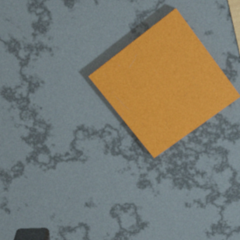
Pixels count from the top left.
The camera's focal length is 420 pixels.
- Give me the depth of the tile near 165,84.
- 376 millimeters
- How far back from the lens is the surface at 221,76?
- 371 millimeters
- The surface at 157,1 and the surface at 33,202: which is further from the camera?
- The surface at 33,202
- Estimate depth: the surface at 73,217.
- 427 millimeters
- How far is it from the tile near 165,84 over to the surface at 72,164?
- 121 millimeters
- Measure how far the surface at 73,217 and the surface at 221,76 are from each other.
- 204 millimeters
